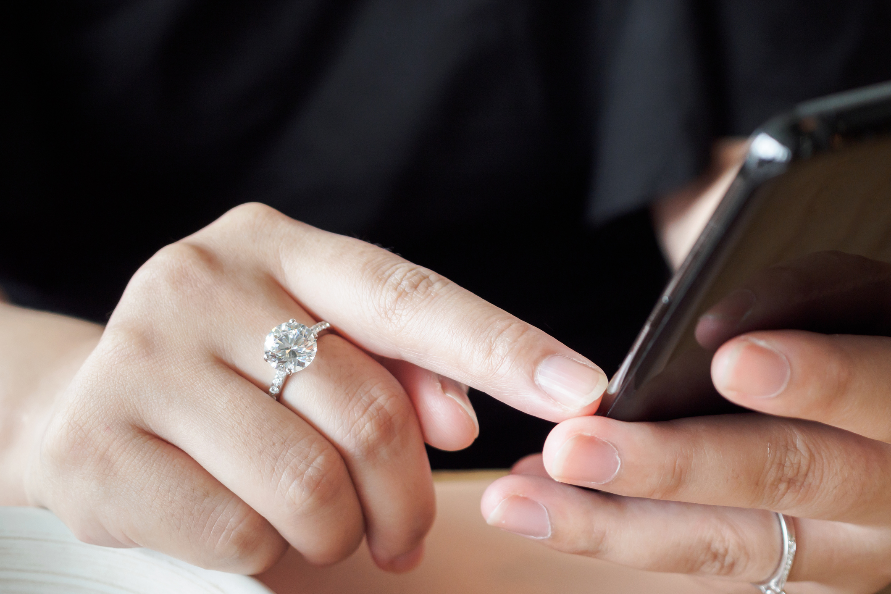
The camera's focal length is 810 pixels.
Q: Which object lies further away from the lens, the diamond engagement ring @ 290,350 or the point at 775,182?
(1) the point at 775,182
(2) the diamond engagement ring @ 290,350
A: 2
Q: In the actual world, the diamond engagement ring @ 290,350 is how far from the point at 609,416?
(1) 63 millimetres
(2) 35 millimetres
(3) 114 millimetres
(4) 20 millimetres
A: 1
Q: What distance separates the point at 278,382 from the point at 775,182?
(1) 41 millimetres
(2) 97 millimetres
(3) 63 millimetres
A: 2
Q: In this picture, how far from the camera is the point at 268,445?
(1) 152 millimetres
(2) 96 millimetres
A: 1
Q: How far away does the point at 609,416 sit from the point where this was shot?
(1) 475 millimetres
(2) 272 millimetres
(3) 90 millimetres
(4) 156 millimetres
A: 4
